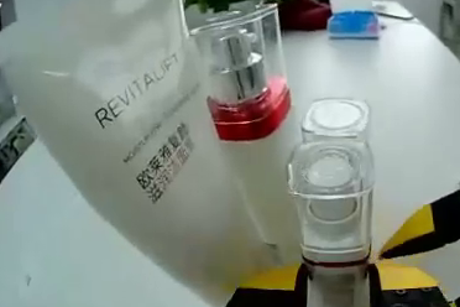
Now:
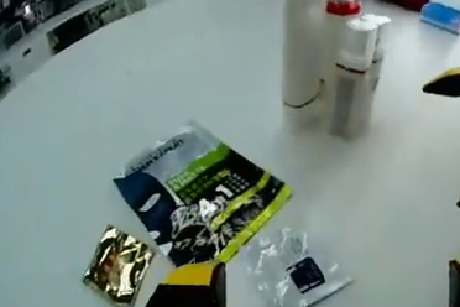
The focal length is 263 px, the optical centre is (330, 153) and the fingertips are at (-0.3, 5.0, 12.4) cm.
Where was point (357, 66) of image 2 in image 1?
[347, 256]
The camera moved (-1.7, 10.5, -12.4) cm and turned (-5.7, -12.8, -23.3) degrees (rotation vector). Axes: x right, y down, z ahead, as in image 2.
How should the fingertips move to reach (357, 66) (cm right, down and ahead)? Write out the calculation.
Match in image 1: (347, 256)
Lens distortion: small
Without the rotation = (347, 256) rotated by (5.7, 12.8, 23.3) degrees = (367, 239)
Shift in y = 239 - 66 = 173 px
Pixels from centre = 239 - 153 = 86 px
Depth = (focal length * move down - pixels from centre * move ahead) / shift = (263 * 10.5 - 86 * (-12.4)) / 173 = (2761.5 - (-1066.4)) / 173 = 3827.9 / 173 = 22.1 cm
Right of the camera ~ 2.4 cm
Down from the camera ~ -7.7 cm
From the fingertips = (right, down, depth) - fingertips = (2.4, -7.7, 22.1) - (-0.3, 5.0, 12.4) = (2.7, -12.7, 9.7) cm
Would closing now pinch that exact spot? no
